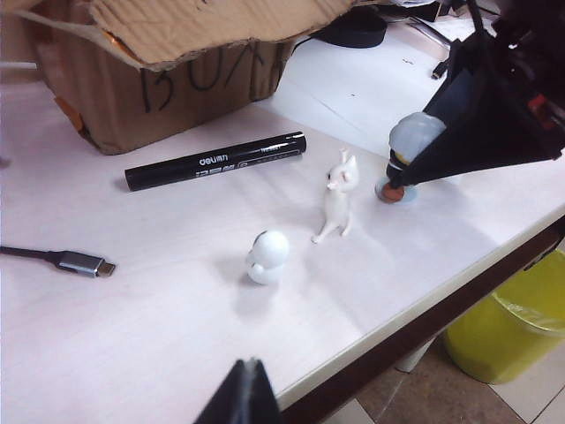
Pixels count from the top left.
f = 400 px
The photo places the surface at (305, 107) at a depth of 0.391 m.
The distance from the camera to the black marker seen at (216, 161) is 0.297 m.
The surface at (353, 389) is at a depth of 0.218 m.
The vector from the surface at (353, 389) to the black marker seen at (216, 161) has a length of 0.180 m.
